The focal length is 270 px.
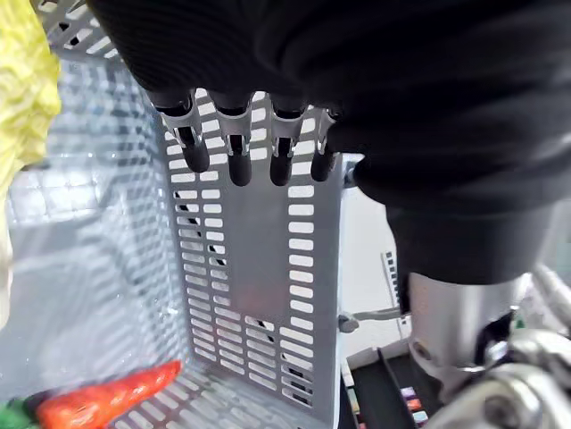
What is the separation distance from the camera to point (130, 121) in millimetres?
275

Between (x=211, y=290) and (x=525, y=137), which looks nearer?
(x=525, y=137)

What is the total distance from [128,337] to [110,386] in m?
0.046

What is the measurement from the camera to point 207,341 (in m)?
0.339

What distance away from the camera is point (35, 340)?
0.738 feet

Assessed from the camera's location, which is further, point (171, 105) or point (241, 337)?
point (241, 337)

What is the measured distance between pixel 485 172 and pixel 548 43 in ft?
0.086

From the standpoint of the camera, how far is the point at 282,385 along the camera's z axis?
29.5 centimetres

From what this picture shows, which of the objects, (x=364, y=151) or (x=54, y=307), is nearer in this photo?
(x=364, y=151)

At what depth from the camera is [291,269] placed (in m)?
0.255

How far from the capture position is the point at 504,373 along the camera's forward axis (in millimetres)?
126

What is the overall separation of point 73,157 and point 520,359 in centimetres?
34.6

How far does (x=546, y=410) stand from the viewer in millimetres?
111

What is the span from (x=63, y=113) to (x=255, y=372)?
0.314 m

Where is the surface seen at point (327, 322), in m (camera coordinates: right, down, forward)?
(0.032, 0.090, 0.247)

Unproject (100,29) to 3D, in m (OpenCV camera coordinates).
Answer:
(-0.144, -0.145, 0.200)

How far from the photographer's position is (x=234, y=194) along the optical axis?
0.269 meters

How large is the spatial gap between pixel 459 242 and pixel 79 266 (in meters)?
0.302

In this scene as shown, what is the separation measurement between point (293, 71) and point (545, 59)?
0.166 ft

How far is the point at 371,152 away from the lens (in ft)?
0.265

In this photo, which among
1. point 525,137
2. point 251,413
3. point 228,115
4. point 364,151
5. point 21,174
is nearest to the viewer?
point 525,137

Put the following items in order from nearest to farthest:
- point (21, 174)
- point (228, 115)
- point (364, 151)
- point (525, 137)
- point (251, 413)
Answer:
point (525, 137)
point (364, 151)
point (228, 115)
point (21, 174)
point (251, 413)

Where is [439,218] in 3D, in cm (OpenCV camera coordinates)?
(5.1, -0.2, 9.3)
